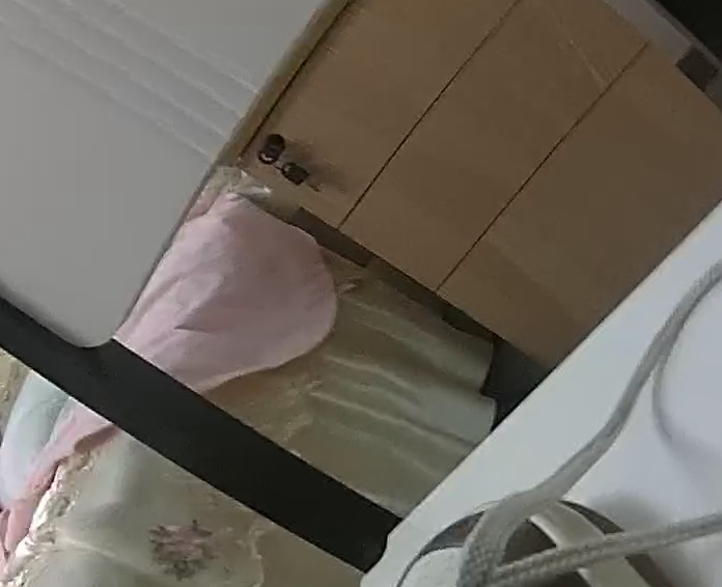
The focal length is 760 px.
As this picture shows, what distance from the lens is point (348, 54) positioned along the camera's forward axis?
82.6cm

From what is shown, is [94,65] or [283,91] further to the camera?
[283,91]

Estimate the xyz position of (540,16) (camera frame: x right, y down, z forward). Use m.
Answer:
(0.187, -0.310, 0.798)

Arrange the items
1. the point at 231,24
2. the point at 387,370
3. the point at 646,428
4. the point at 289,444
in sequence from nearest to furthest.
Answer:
the point at 646,428
the point at 231,24
the point at 289,444
the point at 387,370

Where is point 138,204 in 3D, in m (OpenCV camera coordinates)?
(-0.103, -0.043, 0.348)

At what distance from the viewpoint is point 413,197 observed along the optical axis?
893 millimetres

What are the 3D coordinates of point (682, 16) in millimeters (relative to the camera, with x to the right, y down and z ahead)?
(119, -112, 270)

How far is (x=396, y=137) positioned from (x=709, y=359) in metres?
0.643

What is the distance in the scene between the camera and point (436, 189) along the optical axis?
0.888m

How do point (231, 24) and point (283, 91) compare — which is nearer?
point (231, 24)

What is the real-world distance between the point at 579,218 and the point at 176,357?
1.592ft

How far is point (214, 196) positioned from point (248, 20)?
3.029 feet

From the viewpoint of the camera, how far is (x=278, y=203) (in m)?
1.222

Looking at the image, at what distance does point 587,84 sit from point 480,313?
31.1cm

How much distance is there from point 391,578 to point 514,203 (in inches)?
23.41

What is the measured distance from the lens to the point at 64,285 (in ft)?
1.223

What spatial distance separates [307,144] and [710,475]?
70.5 centimetres

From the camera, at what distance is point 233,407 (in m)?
0.741

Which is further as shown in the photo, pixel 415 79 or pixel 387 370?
pixel 387 370

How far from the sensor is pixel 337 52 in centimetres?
82.6

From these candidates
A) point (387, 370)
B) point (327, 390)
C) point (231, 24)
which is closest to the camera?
point (231, 24)

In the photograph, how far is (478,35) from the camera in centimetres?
81.1

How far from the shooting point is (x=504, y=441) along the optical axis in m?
0.357
